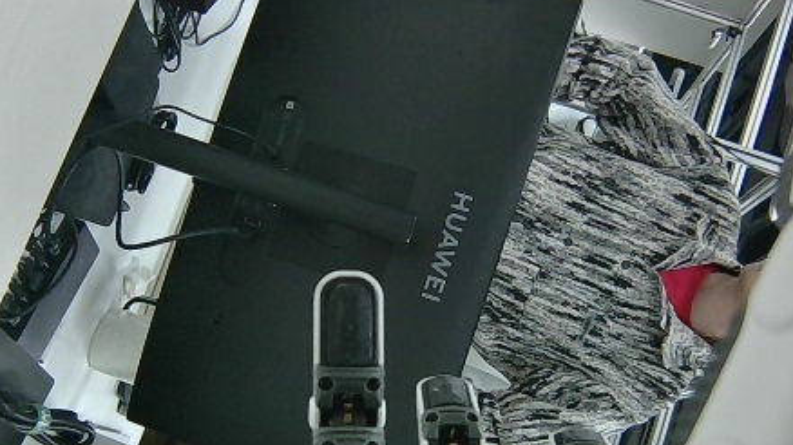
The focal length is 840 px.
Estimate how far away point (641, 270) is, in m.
1.360
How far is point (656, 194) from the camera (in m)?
1.398
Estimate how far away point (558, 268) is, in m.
1.353
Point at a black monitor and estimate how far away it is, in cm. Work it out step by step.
Location: (391, 87)
Edges: (122, 139), (495, 263)
Size in pixels = sqrt((495 - 122)**2 + (263 - 139)**2) = 393 px
Physical size ~ 35.1 cm
Distance from the camera = focal length * physical size / size in pixels = 840 * 35.1 / 393 = 75.0 cm
